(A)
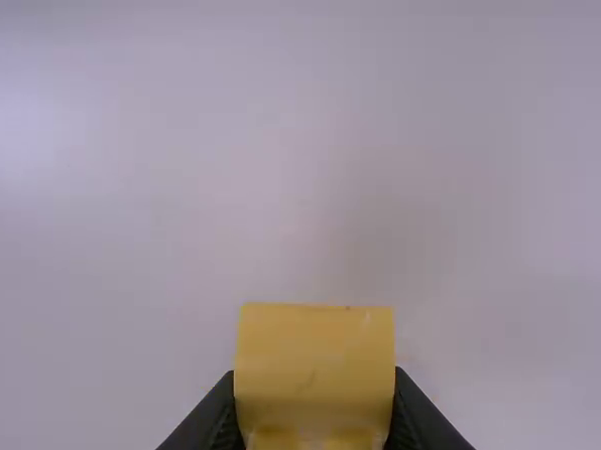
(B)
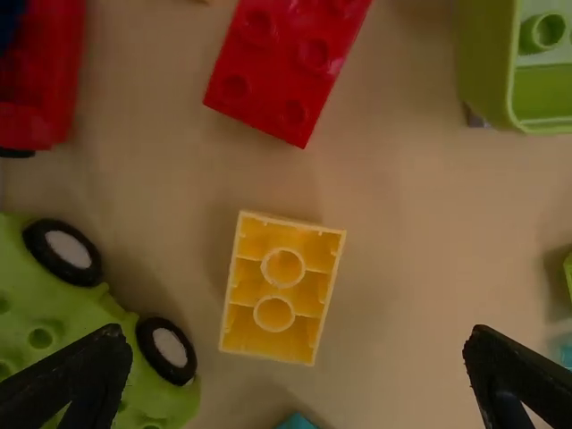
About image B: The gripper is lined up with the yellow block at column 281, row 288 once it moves 0.4cm left and 0.4cm up.
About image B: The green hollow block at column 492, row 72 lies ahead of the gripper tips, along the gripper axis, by 2.6cm.
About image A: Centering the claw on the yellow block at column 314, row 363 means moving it 0.0cm left and 1.8cm up.
